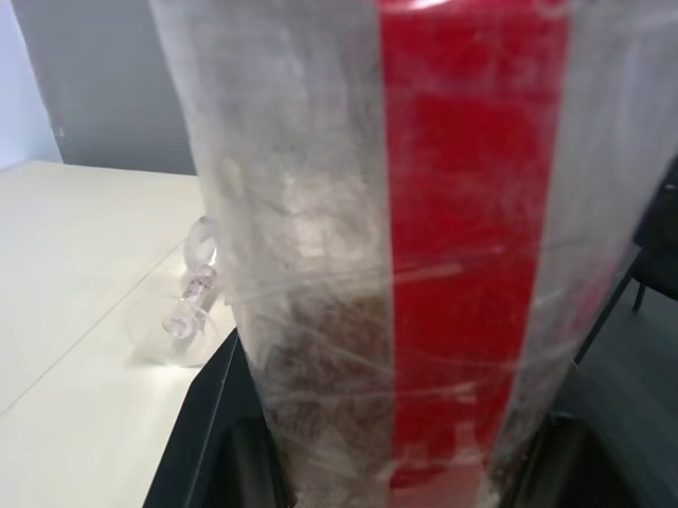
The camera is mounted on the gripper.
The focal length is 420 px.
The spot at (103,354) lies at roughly 13 in from the camera.
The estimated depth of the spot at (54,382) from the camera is 12 in.
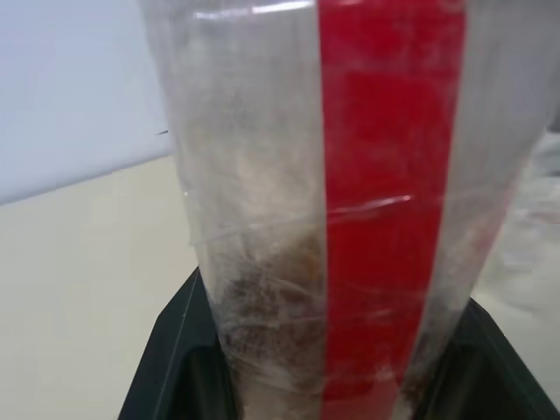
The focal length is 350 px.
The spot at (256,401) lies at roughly 3 in from the camera.
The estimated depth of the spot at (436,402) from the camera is 3 in.
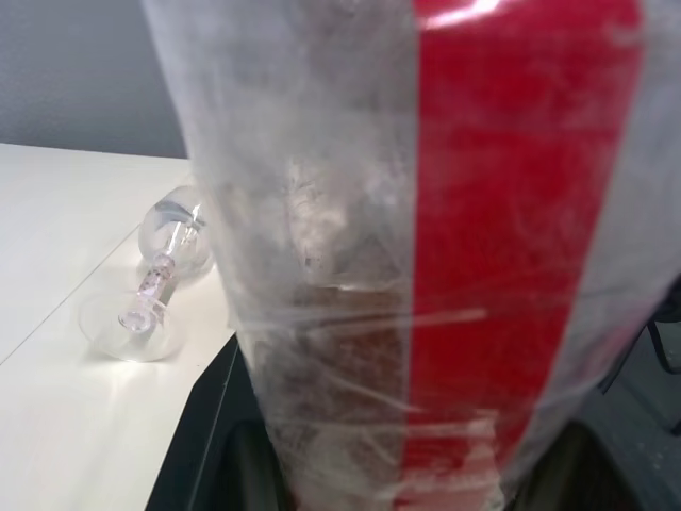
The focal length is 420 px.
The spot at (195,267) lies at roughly 15 in from the camera.
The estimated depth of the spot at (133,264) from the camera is 16 in.
